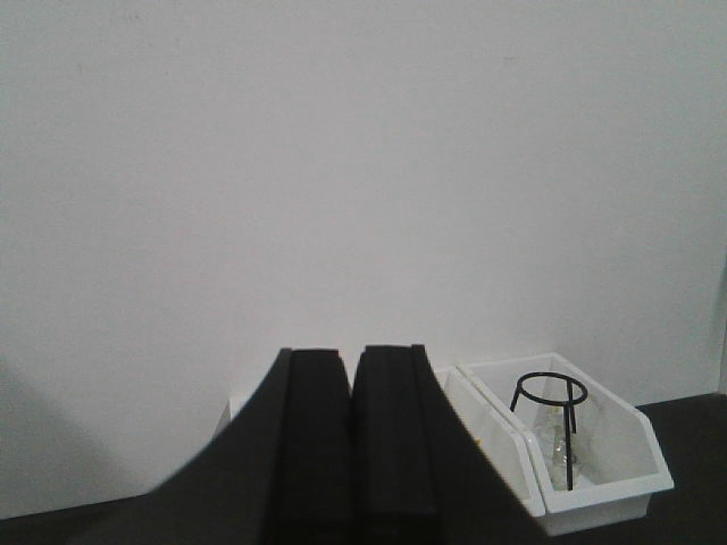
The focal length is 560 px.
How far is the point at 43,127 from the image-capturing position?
61.3 cm

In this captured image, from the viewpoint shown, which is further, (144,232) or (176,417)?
(176,417)

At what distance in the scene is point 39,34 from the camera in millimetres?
596

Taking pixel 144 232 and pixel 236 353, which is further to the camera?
pixel 236 353

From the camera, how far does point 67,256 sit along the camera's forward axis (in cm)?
64.4

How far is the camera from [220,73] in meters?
0.64

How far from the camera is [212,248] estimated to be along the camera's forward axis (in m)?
0.68

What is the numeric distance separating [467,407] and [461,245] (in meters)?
0.21

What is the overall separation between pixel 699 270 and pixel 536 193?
315mm

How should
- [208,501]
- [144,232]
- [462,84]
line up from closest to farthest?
[208,501] < [144,232] < [462,84]

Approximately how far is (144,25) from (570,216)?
0.59 metres

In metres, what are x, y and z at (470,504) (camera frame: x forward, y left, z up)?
(0.072, -0.016, -0.033)

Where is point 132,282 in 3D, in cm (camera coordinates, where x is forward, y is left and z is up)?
(66.6, 25.8, -4.0)

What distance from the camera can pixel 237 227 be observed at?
26.85 inches

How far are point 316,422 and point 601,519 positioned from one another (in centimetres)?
66.9

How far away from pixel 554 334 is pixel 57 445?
68.1cm

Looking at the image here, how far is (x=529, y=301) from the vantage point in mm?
803

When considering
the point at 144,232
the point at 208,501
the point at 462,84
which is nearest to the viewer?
the point at 208,501

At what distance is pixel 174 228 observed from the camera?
0.67 m

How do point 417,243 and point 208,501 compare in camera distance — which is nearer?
point 208,501

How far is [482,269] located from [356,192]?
8.35 inches

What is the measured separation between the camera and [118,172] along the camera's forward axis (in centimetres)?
63.9

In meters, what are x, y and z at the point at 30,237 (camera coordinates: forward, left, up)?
(0.631, 0.357, 0.012)
